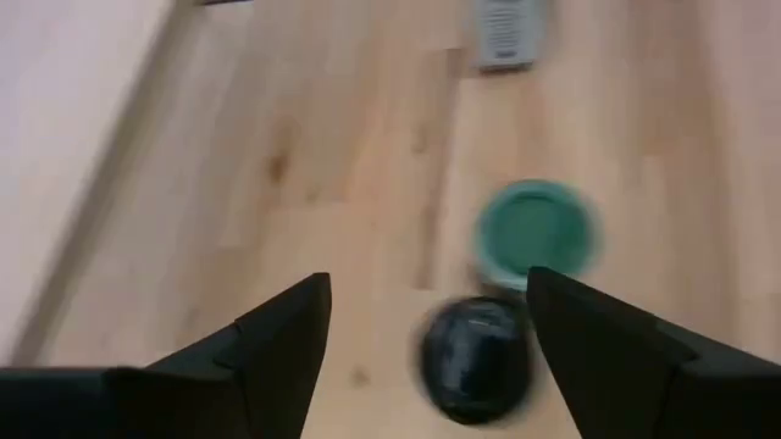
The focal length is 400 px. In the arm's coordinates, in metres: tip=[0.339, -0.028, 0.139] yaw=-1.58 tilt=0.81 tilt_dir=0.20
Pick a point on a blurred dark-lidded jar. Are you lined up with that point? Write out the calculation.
Blurred dark-lidded jar: at (476, 357)
Going straight down, the gripper lands at: (444, 319)
Gap right in the picture ≈ 0.010 m
Gap up in the picture ≈ -0.014 m
Picture right, in the arm's axes = (cos(yaw), sin(yaw)) = (cos(-1.58), sin(-1.58)) = (-0.009, -1.000)
Picture up, in the arm's axes = (-sin(yaw), cos(yaw)) = (1.000, -0.009)
Move = gap right × picture right + gap up × picture up = 0.010 × (-0.009, -1.000) + (-0.014) × (1.000, -0.009) = (-0.014, -0.010) m
Target = tip + move = (0.339, -0.028) + (-0.014, -0.010) = (0.325, -0.038) m
Length of the move = √((-0.014)² + (-0.010)²) = 0.017 m
Lined up (within 0.02 m)? 0.017 < 0.02, so yes
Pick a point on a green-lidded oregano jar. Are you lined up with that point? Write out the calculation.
Green-lidded oregano jar: at (537, 232)
Going straight down, the gripper lands at: (444, 319)
Gap right in the picture ≈ 0.036 m
Gap up in the picture ≈ 0.029 m
Picture right, in the arm's axes = (cos(yaw), sin(yaw)) = (cos(-1.58), sin(-1.58)) = (-0.009, -1.000)
Picture up, in the arm's axes = (-sin(yaw), cos(yaw)) = (1.000, -0.009)
Move = gap right × picture right + gap up × picture up = 0.036 × (-0.009, -1.000) + 0.029 × (1.000, -0.009) = (0.029, -0.036) m
Target = tip + move = (0.339, -0.028) + (0.029, -0.036) = (0.368, -0.064) m
Length of the move = √(0.029² + (-0.036)²) = 0.046 m
Lined up (within 0.02 m)? 0.046 ≥ 0.02, so no
